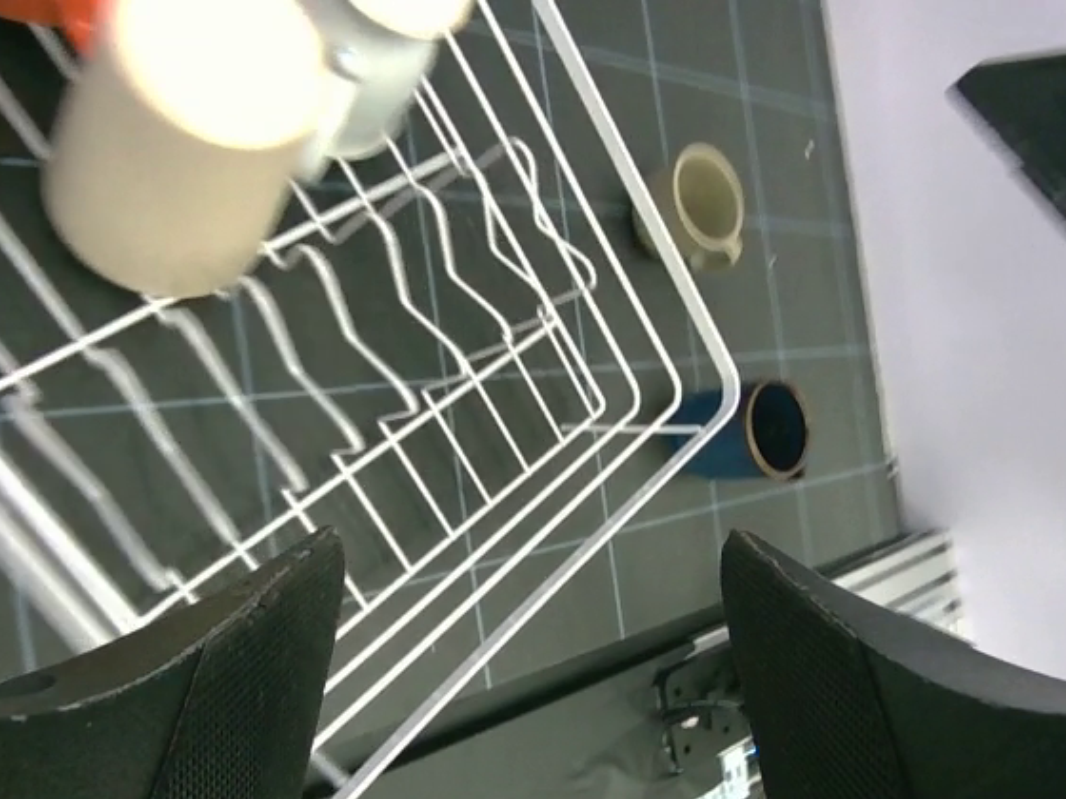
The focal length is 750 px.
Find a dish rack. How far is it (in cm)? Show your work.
Position in the image: (96, 575)
Endpoints: (27, 597), (577, 48)
Size in the image = sqrt((577 - 27)**2 + (597 - 48)**2) = 777 px
Physical size ~ 34.7 cm
Depth = focal length * physical size / size in the image = 750 * 34.7 / 777 = 33.5 cm
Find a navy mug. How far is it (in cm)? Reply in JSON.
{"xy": [764, 446], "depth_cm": 51.3}
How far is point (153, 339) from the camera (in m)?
0.340
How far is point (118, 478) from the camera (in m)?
0.329
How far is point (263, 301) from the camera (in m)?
0.371
